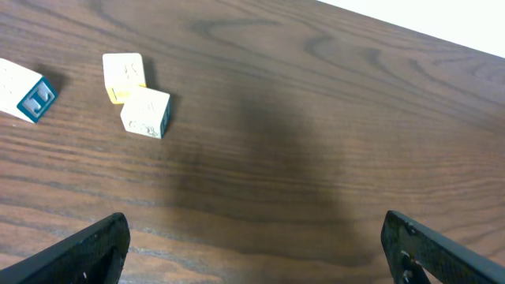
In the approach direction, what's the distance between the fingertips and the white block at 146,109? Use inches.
approx. 4.7 in
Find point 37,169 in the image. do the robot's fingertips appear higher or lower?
lower
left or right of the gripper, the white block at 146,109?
left
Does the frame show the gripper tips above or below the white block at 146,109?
below
